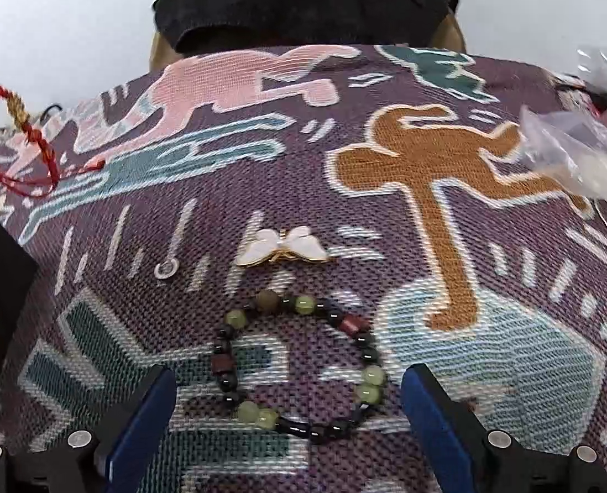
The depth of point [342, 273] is 0.15 metres.
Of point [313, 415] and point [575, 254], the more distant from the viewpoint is point [575, 254].
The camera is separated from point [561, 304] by 0.13 metres.
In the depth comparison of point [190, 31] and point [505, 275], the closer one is point [505, 275].
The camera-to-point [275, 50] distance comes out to 0.30 metres.
